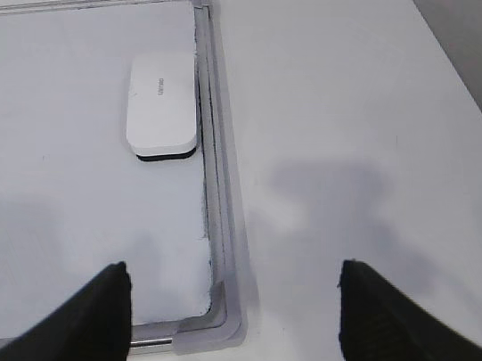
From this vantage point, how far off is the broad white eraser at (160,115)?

about 394 millimetres

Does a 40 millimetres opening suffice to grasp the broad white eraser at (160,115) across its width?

no

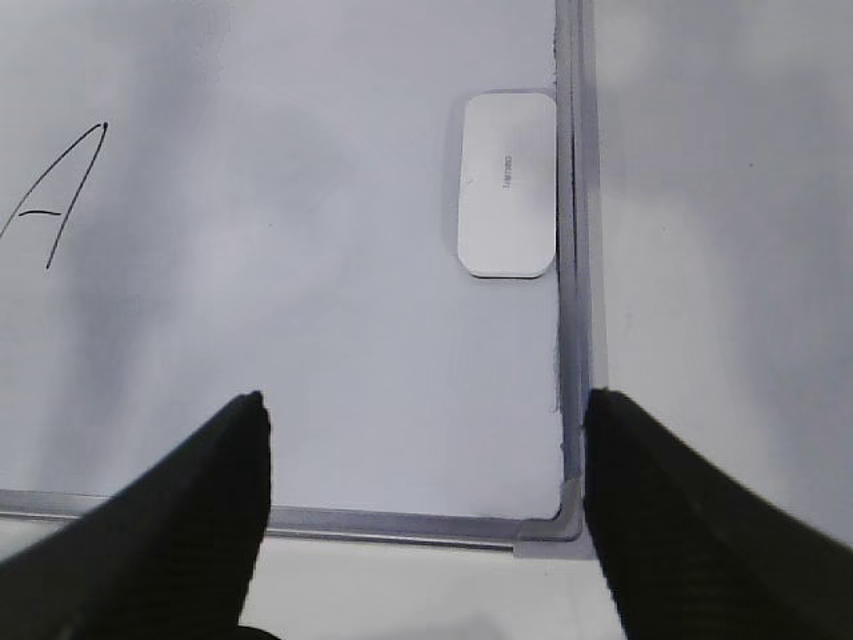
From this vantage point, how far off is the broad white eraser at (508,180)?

about 425 millimetres

